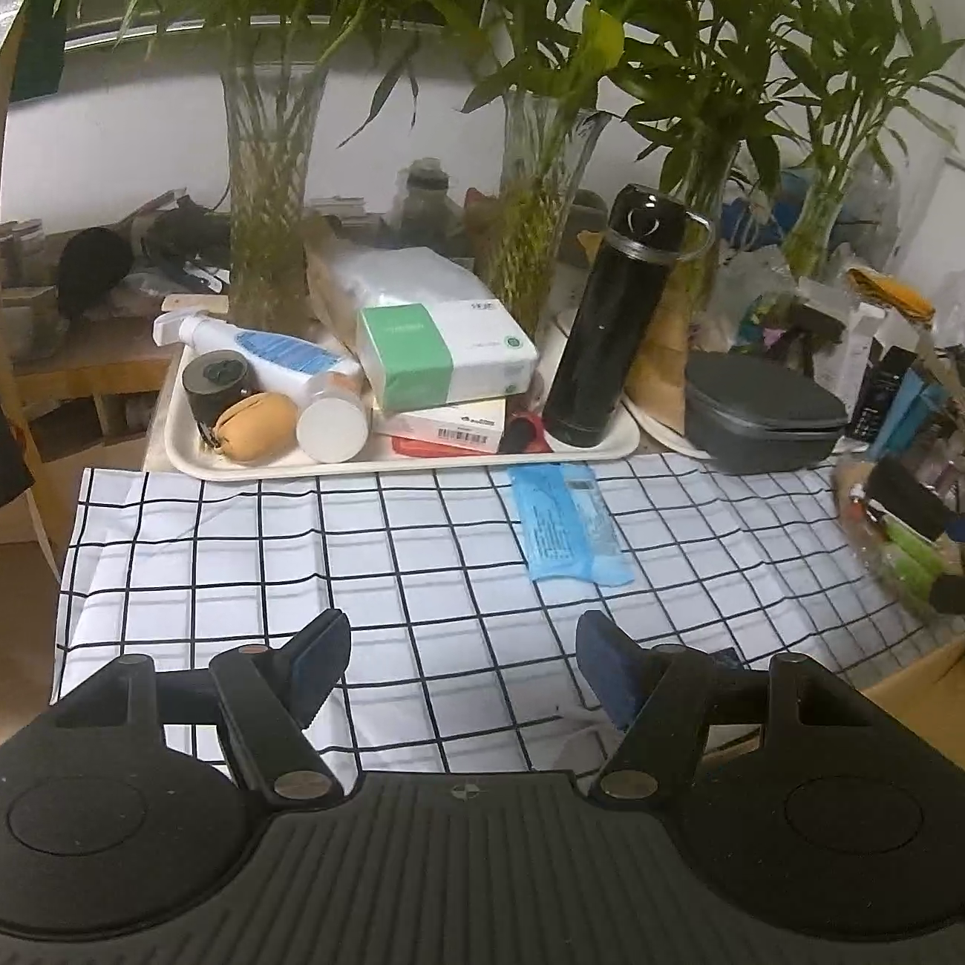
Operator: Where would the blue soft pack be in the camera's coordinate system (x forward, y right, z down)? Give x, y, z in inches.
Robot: (16.3, 3.0, 0.9)
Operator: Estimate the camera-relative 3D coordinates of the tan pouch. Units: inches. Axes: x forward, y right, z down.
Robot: (15.4, -6.2, -1.6)
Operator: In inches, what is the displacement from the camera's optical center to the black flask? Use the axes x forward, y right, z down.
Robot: (16.8, 5.0, -5.7)
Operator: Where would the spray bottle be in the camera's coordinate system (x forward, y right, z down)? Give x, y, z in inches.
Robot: (18.1, -7.2, -5.3)
